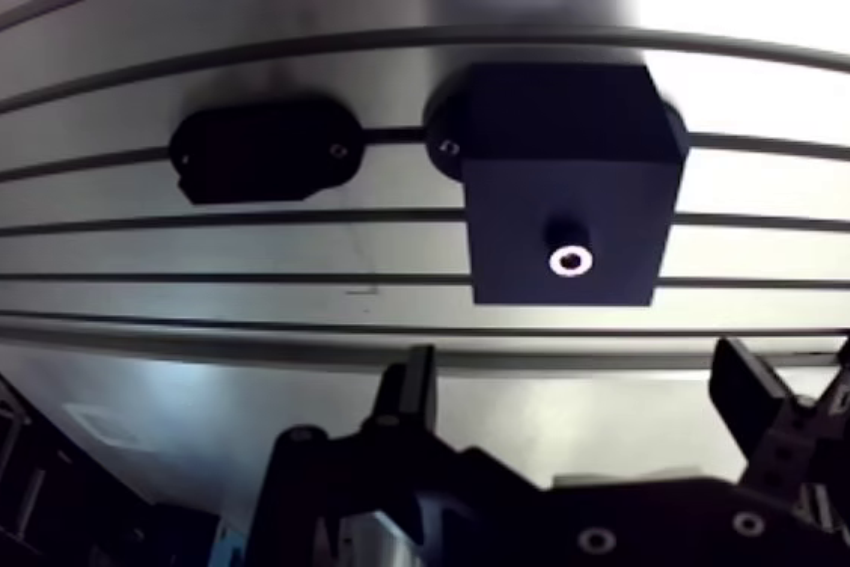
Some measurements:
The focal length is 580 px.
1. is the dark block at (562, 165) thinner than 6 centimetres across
no
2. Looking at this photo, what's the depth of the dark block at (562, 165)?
18.4 centimetres
